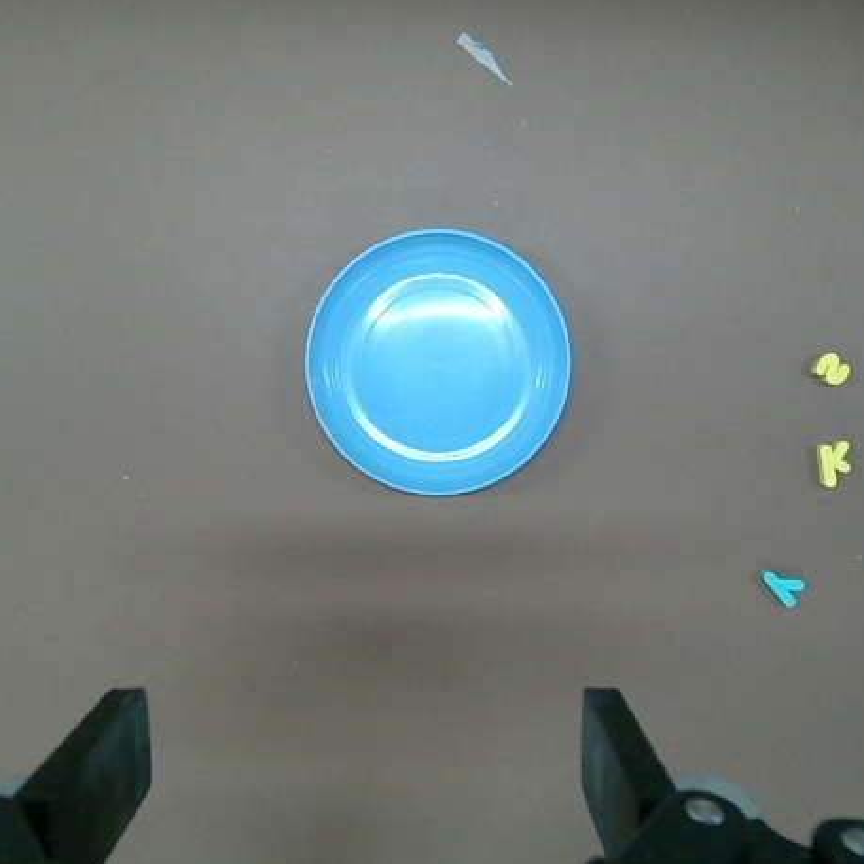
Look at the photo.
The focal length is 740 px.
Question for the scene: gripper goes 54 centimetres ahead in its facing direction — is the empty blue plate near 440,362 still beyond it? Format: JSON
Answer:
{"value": false}
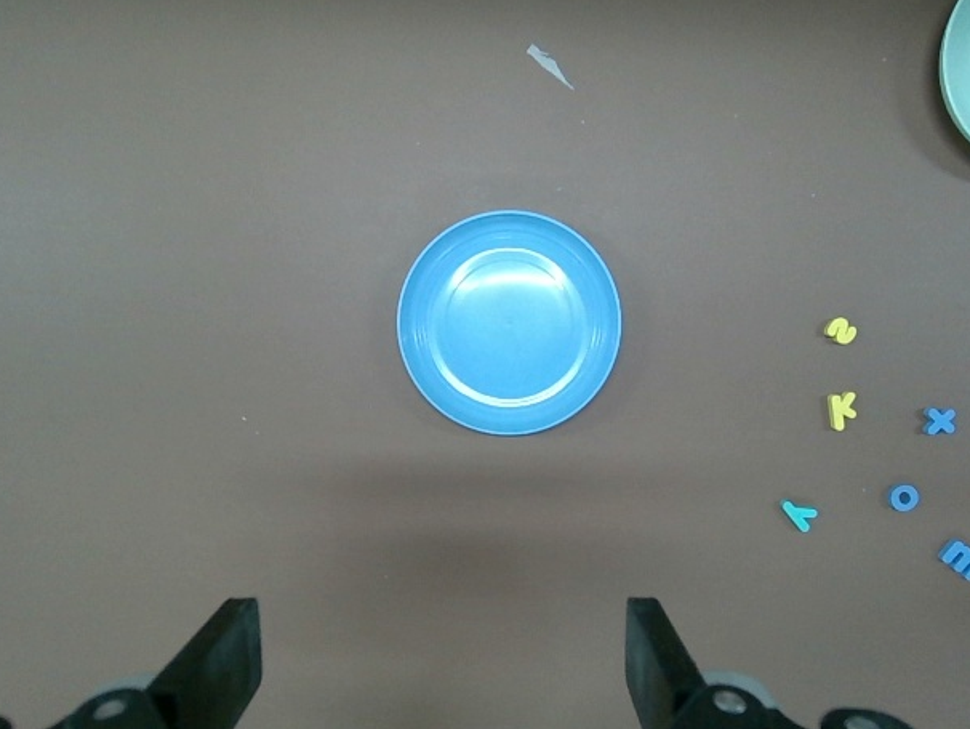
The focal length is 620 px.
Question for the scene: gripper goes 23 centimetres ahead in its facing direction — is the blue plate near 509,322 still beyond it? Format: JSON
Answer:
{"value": true}
